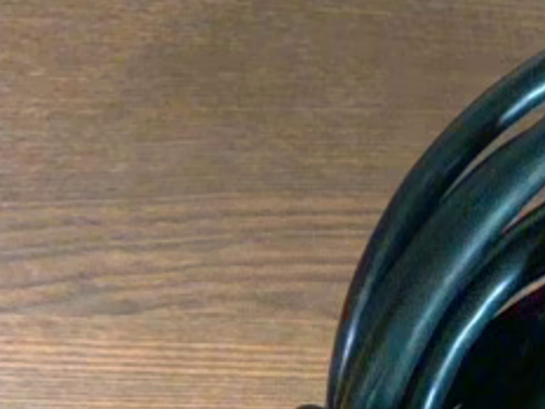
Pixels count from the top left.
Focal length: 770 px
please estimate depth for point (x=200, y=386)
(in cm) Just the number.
26.6
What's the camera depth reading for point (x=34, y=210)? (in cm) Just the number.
27.2
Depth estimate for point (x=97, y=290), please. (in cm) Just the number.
26.9
